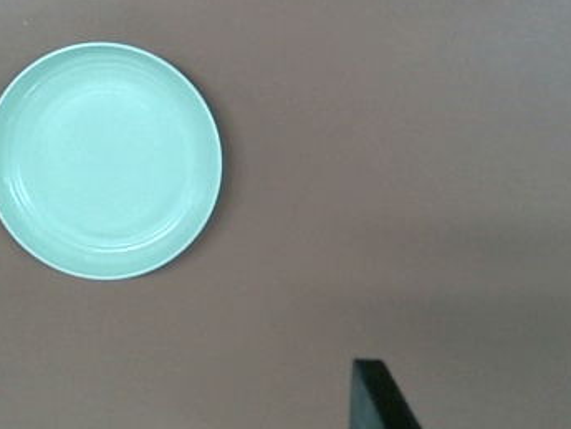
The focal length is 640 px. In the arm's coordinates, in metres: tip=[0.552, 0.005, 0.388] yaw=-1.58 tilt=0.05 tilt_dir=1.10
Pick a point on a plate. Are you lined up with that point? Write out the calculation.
Plate: pixel (101, 154)
Spot straight below the gripper: (213, 170)
Offset right in the picture ~ -0.096 m
Offset up in the picture ~ 0.011 m
Picture right, in the arm's axes = (cos(yaw), sin(yaw)) = (cos(-1.58), sin(-1.58)) = (-0.009, -1.000)
Picture up, in the arm's axes = (-sin(yaw), cos(yaw)) = (1.000, -0.009)
Move = offset right * picture right + offset up * picture up = -0.096 * (-0.009, -1.000) + 0.011 * (1.000, -0.009) = (0.012, 0.096) m
Goal = tip + move = (0.552, 0.005) + (0.012, 0.096) = (0.564, 0.101) m
Distance to move = sqrt(0.012**2 + 0.096**2) = 0.097 m
Lined up (within 0.02 m)? 0.097 >= 0.02, so no
